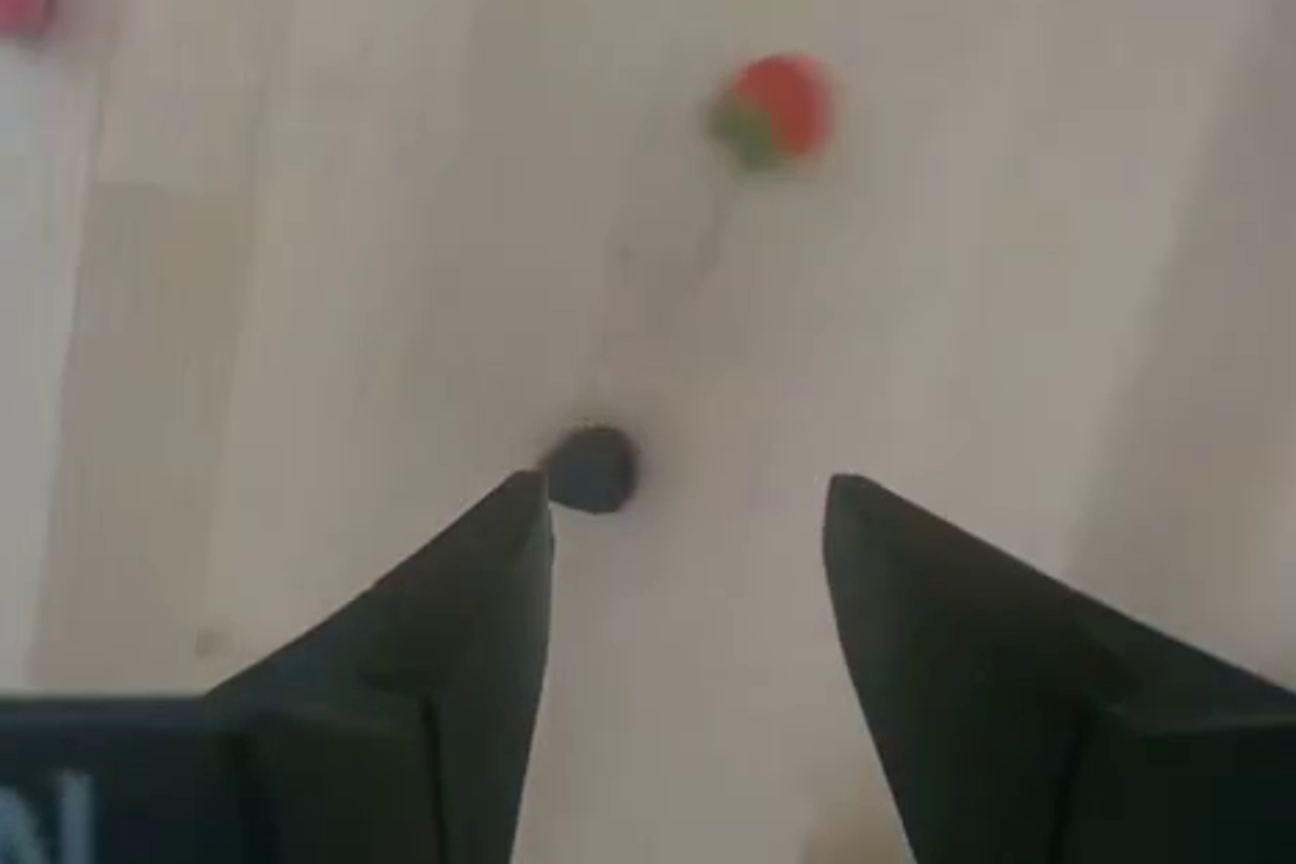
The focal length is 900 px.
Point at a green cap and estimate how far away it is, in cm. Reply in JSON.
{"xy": [774, 109], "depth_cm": 22.5}
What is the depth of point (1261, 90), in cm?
21.9
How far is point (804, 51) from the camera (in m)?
0.223
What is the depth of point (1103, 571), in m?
0.240
